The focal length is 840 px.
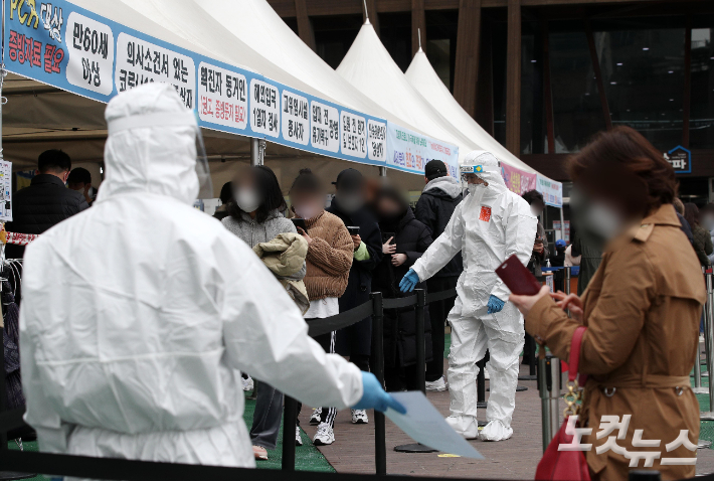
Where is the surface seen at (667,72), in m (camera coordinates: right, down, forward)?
(9.43, -5.09, 25.47)

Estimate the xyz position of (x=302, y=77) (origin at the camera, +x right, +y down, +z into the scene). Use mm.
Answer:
(-551, -1633, 8422)

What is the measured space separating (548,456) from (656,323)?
0.48m

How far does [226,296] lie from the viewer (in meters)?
1.85

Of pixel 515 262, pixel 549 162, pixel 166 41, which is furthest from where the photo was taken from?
pixel 549 162

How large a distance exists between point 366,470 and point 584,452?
8.73 ft

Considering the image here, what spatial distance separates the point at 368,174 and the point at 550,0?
14.1 metres

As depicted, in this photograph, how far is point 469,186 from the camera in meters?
5.85

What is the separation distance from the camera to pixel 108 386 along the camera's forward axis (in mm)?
1850

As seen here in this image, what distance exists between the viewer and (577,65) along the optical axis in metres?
25.8

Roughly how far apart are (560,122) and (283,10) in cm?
909

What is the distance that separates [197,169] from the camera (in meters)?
2.27

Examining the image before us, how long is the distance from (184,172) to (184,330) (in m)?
0.41

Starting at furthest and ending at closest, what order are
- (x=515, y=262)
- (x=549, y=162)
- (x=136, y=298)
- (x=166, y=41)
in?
(x=549, y=162) > (x=166, y=41) > (x=515, y=262) > (x=136, y=298)

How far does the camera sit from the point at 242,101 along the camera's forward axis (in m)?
6.14

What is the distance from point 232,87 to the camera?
19.7 ft

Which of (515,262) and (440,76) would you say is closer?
(515,262)

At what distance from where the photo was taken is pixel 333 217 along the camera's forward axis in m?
5.60

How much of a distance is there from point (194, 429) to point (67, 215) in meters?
4.74

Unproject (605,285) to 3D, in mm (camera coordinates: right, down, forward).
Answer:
(694, 125, 2334)

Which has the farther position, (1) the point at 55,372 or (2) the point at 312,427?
(2) the point at 312,427

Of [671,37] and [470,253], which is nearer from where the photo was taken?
[470,253]

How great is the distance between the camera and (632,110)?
25.6 meters
